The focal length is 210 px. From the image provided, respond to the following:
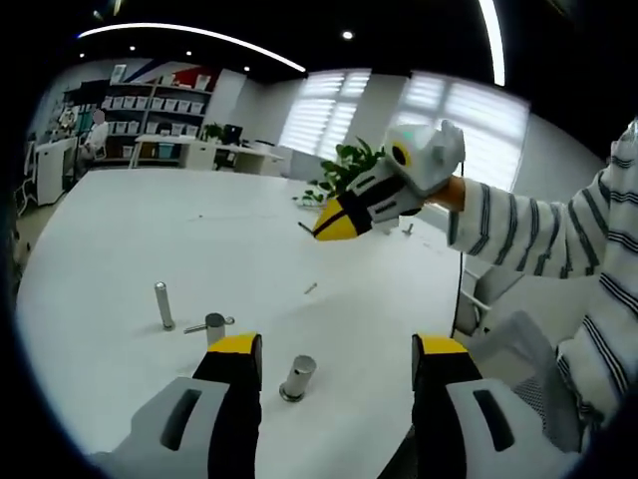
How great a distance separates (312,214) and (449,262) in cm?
65.0

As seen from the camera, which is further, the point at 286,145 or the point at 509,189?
the point at 286,145

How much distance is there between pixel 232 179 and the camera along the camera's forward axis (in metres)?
0.880

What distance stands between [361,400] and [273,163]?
3.273 metres

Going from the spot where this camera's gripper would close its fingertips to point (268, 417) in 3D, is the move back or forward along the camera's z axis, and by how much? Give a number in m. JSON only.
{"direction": "forward", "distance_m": 0.029}

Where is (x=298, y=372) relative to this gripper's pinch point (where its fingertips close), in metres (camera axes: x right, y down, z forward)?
(-0.033, 0.050, 0.037)

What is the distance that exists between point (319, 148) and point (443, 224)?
90.04 inches

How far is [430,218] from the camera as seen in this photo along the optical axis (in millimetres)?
2183

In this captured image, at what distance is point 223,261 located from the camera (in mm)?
339

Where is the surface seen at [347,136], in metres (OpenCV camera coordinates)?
(0.210, -1.590, 2.825)

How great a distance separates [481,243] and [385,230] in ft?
2.239

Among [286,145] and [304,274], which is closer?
[304,274]

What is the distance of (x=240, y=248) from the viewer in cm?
39.9

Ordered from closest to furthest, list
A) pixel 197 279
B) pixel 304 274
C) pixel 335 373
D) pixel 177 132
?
pixel 335 373, pixel 197 279, pixel 304 274, pixel 177 132

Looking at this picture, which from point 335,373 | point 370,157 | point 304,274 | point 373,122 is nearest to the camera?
point 335,373

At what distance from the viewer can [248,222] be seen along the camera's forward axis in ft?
1.733

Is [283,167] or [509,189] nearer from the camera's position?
[509,189]

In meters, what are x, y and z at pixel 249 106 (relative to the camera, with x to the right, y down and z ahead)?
(-2.122, -3.499, 4.222)

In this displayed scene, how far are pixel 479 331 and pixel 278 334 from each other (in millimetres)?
1209

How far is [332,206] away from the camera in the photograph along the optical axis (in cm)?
25.5

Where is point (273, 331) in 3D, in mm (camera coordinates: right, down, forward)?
(-78, 115, 251)

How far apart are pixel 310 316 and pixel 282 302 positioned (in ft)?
0.157

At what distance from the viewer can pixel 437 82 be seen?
6.225 ft

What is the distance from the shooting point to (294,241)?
0.517 metres

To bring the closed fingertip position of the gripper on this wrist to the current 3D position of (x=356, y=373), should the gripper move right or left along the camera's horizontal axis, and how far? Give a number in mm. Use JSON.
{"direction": "right", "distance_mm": 26}

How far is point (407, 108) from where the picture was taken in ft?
7.306

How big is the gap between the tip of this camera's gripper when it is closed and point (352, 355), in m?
0.172
